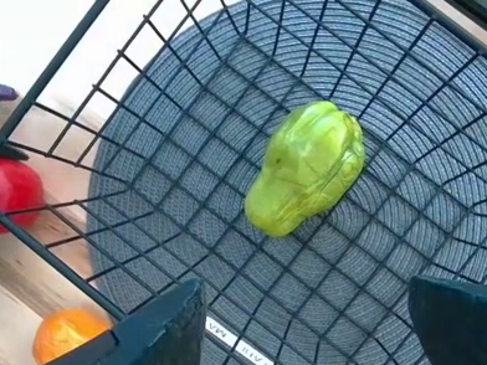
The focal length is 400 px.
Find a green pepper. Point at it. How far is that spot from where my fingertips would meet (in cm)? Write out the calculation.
Where the fingertips would meet: at (310, 293), depth ≈ 10.9 cm
Green pepper: at (304, 168), depth ≈ 26.9 cm
Ahead = object depth − fingertip depth = 26.9 − 10.9 = 16.0 cm
Right of the fingertips ≈ 1.2 cm
Down from the fingertips ≈ -5.6 cm
Distance = √(ahead² + right² + down²) = √(16.0² + 1.2² + (-5.6)²) = 17.0 cm
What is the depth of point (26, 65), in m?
0.339
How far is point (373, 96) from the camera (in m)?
0.323
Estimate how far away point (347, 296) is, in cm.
33.0
